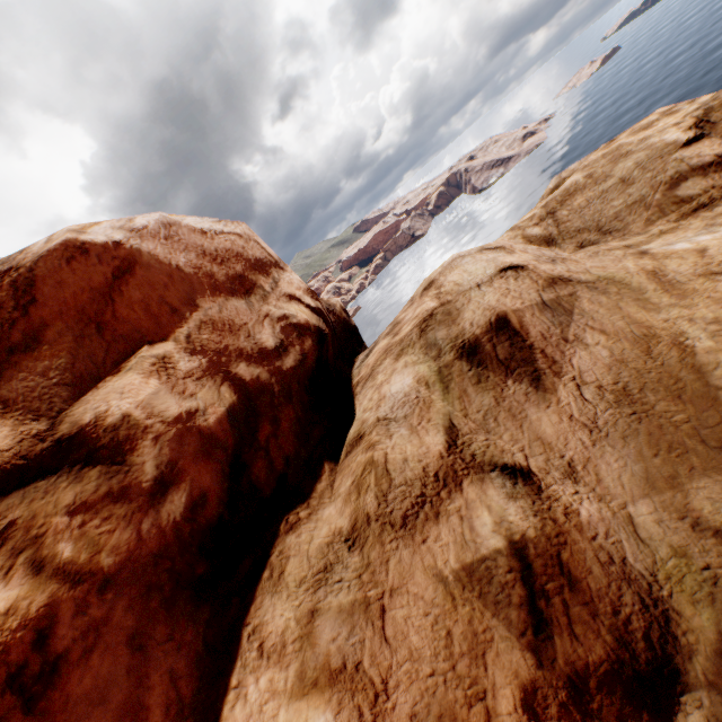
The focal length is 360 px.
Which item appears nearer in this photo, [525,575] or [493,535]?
[525,575]

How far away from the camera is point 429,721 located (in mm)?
2096

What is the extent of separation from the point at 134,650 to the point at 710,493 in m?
3.76

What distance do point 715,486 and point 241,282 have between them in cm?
474

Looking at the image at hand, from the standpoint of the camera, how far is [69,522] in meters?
2.29

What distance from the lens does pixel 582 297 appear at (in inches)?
146

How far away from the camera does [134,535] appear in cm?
237

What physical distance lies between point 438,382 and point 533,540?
1.75m

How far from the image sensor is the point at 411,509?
9.53ft

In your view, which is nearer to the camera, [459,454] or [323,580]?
[323,580]

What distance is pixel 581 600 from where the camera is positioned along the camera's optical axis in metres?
2.35

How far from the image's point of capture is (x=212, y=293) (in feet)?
13.4

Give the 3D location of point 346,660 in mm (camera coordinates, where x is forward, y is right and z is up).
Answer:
(2301, -90, -1909)

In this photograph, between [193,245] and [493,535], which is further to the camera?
[193,245]

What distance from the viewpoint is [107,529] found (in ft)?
7.61

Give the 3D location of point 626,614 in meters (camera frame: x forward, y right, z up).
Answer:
(2.29, 1.69, -1.61)

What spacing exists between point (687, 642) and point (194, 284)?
502 cm

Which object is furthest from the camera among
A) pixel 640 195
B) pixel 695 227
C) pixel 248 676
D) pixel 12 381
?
pixel 640 195

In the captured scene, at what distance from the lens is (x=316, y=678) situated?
2262mm

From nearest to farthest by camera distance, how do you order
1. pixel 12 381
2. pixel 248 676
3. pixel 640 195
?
pixel 248 676 → pixel 12 381 → pixel 640 195

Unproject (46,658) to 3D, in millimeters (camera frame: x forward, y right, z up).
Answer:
(1957, -1703, -1611)

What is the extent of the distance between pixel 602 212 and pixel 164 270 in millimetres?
6241

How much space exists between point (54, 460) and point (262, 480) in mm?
1518
